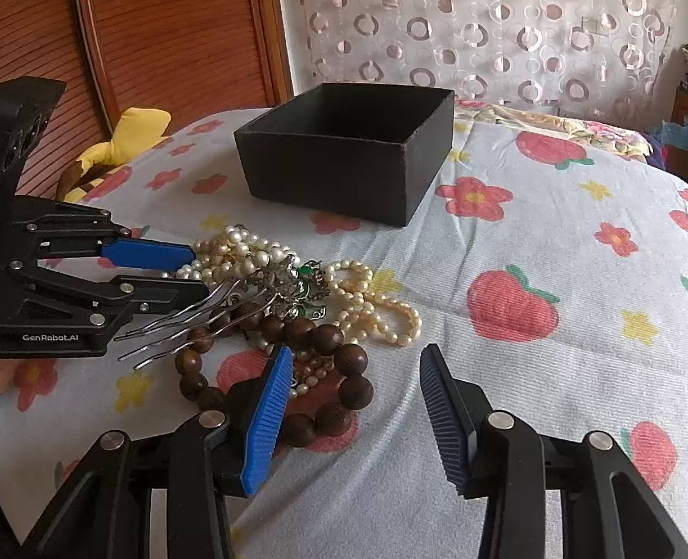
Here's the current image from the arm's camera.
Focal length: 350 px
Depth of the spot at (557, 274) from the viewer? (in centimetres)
16.7 centimetres, roughly.
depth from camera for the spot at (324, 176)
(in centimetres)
It's roughly 21.1 centimetres from the lens.
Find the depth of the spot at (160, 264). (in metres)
I'd say 0.191 metres.
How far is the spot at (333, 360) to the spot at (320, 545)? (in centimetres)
They're about 7.7 centimetres apart.
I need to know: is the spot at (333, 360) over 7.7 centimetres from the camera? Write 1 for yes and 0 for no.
1
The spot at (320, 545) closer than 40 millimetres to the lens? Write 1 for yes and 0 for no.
0
